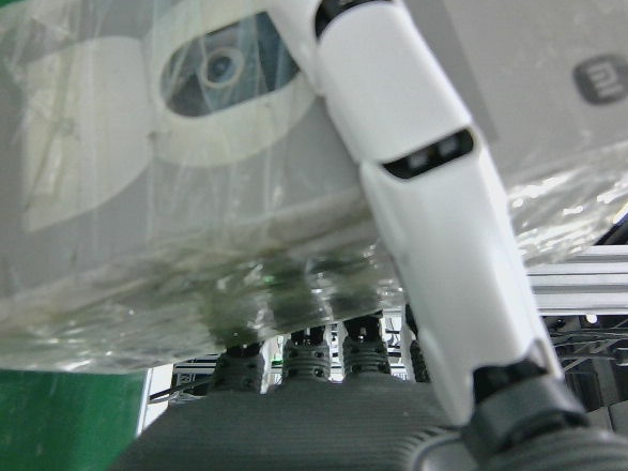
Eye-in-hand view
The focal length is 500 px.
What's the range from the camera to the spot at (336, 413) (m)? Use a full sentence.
In this image, the depth of the spot at (336, 413) is roughly 0.229 m.
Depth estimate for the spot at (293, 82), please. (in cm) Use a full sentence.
The spot at (293, 82) sits 18.1 cm from the camera.
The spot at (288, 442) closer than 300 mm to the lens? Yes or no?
yes
